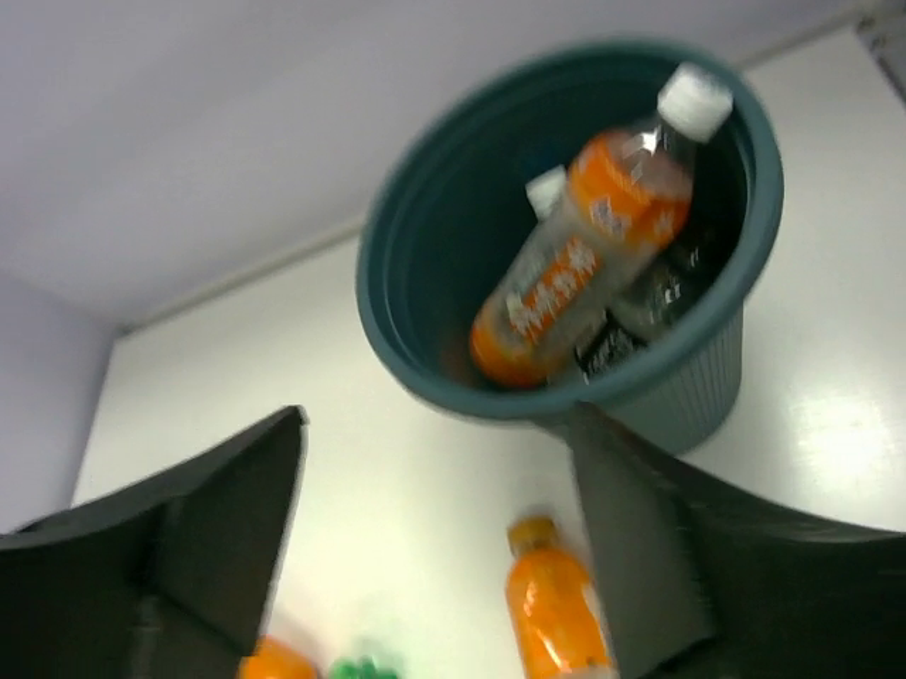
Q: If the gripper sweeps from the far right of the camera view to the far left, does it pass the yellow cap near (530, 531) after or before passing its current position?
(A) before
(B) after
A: A
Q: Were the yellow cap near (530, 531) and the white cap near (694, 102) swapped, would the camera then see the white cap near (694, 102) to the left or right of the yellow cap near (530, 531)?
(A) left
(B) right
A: A
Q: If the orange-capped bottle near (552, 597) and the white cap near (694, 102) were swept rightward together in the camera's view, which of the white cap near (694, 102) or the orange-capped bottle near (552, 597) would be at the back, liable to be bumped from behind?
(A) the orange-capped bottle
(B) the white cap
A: A
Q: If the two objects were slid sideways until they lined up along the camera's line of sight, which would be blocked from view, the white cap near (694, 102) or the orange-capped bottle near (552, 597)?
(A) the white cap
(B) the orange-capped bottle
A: B
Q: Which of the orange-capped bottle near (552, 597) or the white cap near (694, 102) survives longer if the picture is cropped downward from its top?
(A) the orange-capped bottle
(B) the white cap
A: A
